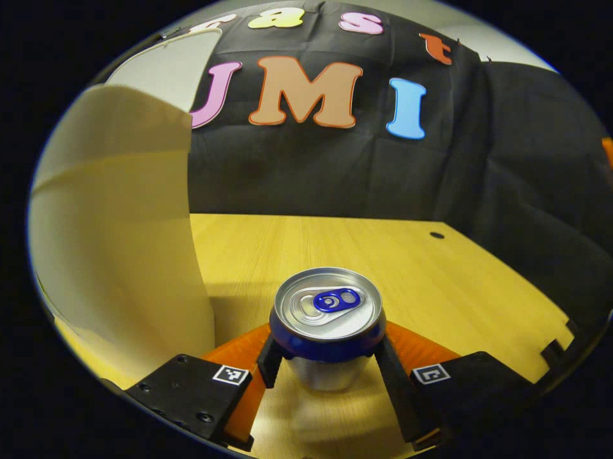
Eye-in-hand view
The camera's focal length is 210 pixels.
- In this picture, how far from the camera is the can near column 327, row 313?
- 10.0 centimeters from the camera.
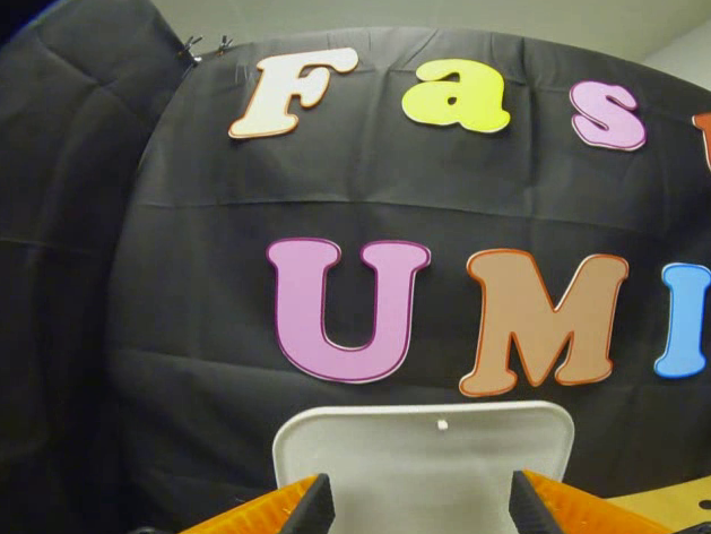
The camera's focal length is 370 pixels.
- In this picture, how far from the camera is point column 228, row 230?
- 70.9 centimeters from the camera.
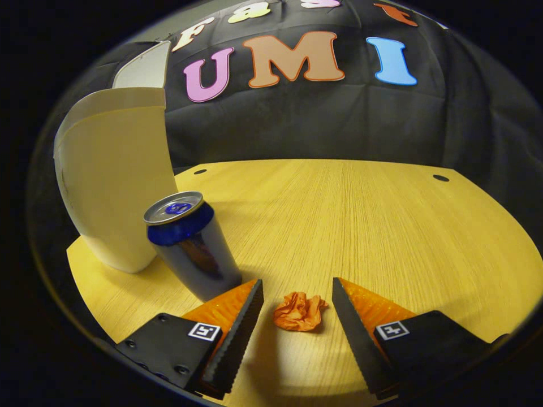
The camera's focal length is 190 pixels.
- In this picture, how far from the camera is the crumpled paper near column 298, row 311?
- 12.2 centimeters from the camera.
